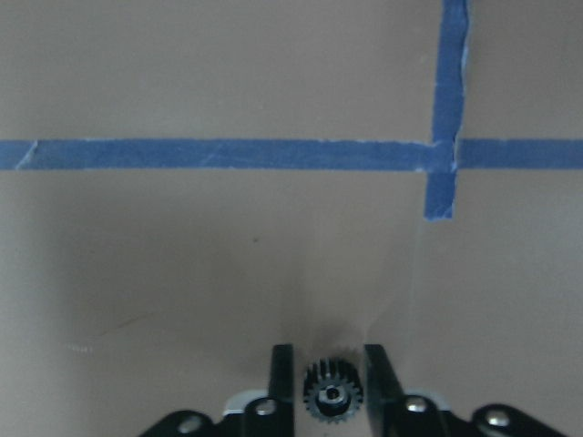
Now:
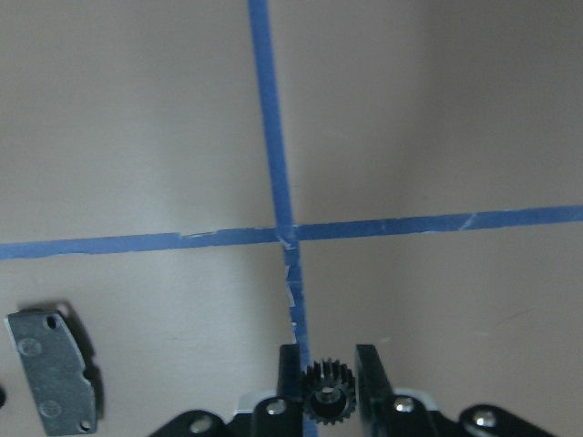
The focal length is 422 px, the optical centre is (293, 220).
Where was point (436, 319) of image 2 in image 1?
out of view
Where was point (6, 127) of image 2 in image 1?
out of view
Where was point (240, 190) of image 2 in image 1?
out of view
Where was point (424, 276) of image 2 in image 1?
out of view
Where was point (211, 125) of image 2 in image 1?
out of view
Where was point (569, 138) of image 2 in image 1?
[34, 55]
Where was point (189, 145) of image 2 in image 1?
out of view
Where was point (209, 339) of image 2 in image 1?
out of view
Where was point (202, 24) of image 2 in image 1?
out of view
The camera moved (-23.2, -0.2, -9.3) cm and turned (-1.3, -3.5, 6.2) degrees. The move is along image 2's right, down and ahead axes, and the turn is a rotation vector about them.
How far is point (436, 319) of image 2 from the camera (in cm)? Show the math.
Match in image 1: out of view, so can't triangulate
Depth by eye ≈ 26.4 cm
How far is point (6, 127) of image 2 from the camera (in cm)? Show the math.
Match in image 1: out of view, so can't triangulate
Depth by eye ≈ 24.3 cm
